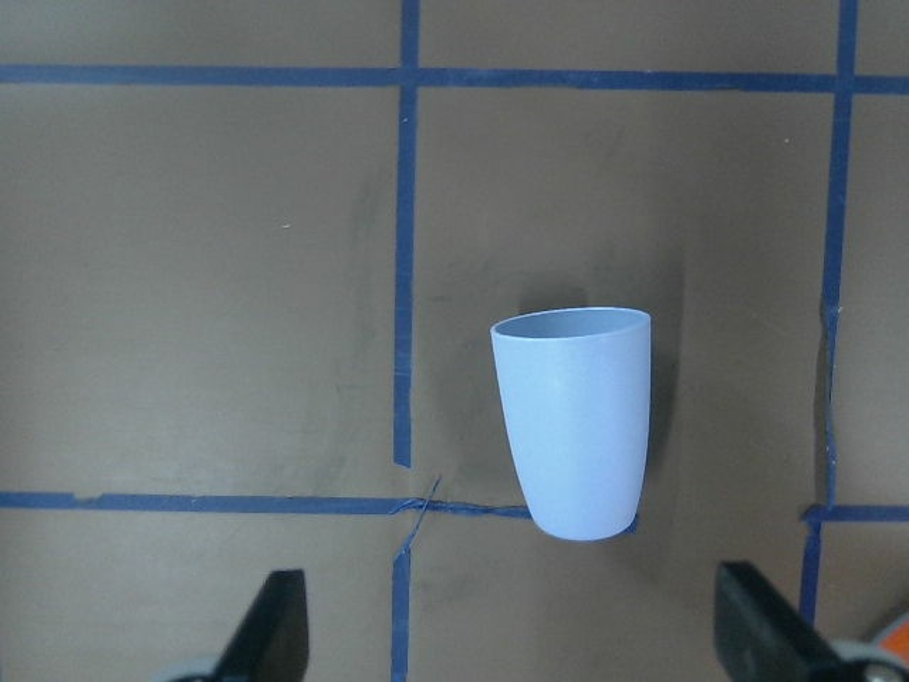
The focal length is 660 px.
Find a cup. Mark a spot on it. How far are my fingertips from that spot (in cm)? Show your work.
Where the fingertips would meet: at (506, 581), depth ~ 16.0 cm
Cup: at (573, 365), depth ~ 29.7 cm
Ahead = object depth - fingertip depth = 29.7 - 16.0 = 13.7 cm
Right of the fingertips ~ 4.0 cm
Down from the fingertips ~ -4.8 cm
Total distance = sqrt(ahead**2 + right**2 + down**2) = sqrt(13.7**2 + 4.0**2 + (-4.8)**2) = 15.1 cm
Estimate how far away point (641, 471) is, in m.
0.329
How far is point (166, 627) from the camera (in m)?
0.383
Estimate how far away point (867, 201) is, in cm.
35.9
